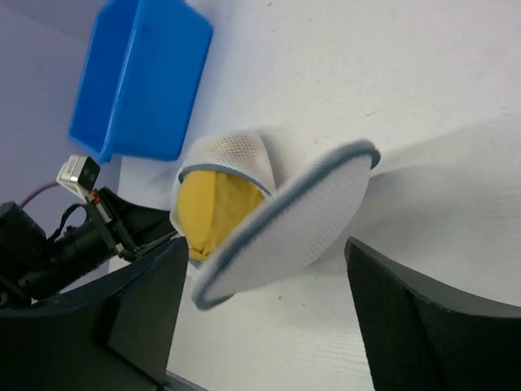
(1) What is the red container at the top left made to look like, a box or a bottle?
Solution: The container there is blue, not red, and it looks like a box.
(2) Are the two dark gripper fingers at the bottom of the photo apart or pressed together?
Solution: They are apart, with a gap between them.
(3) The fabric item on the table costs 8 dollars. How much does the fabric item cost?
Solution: 8 dollars
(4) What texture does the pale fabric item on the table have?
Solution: It has a fine, mesh-like texture.
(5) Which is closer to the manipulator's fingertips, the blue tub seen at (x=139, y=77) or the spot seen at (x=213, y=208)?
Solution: The spot seen at (x=213, y=208)
